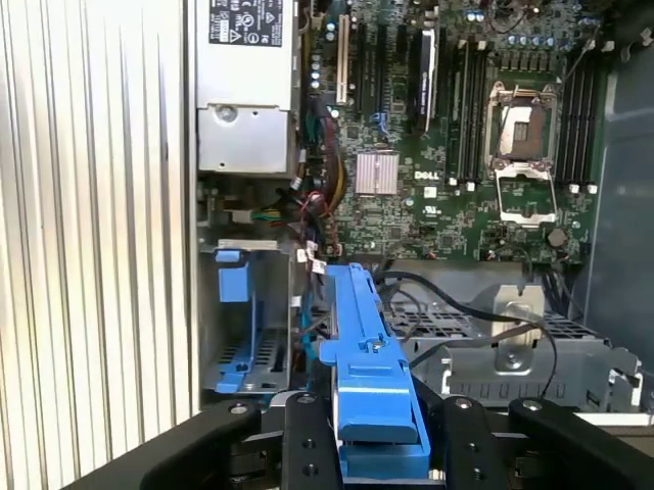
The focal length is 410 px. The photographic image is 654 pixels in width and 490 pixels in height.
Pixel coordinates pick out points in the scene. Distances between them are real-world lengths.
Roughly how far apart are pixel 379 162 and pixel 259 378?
0.251m

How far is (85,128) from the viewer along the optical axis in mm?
439

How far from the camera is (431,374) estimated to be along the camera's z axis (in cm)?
35.9

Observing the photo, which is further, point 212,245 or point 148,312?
point 148,312

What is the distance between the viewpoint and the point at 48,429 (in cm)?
48.0

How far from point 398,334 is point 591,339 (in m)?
0.191

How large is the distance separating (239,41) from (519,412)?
28.2 centimetres

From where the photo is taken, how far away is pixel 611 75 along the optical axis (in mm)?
436

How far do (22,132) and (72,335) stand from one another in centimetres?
23.5

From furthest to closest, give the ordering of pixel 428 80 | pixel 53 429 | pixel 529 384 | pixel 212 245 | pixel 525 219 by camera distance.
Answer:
1. pixel 53 429
2. pixel 525 219
3. pixel 529 384
4. pixel 428 80
5. pixel 212 245

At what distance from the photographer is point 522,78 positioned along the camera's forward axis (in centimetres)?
43.3

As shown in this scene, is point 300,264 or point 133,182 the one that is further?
point 133,182

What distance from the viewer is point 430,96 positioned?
0.363 meters

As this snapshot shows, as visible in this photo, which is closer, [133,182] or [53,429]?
[133,182]

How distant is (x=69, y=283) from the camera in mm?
467

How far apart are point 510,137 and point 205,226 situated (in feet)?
1.103

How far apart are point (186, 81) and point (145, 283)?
0.864 ft

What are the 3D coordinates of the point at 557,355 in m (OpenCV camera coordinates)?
(0.224, 0.102, 0.389)

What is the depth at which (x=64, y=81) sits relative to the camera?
43.0 centimetres

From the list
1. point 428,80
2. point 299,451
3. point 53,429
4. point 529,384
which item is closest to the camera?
point 299,451

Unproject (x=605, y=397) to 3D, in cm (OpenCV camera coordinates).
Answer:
(25.2, 13.3, 36.2)

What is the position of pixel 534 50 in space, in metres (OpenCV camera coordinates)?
(0.223, -0.215, 0.429)

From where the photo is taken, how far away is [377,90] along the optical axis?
0.427m
